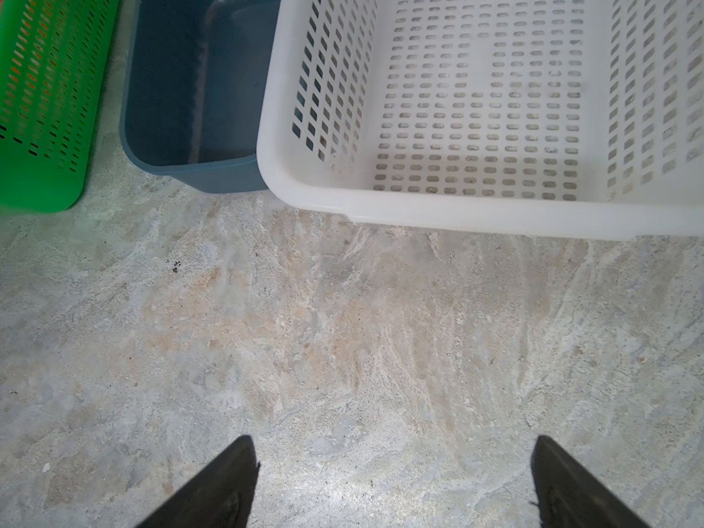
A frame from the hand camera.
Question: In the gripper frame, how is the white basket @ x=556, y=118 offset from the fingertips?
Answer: 0.141 m to the right, 0.089 m up and 0.223 m forward

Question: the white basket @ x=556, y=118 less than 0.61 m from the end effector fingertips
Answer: yes

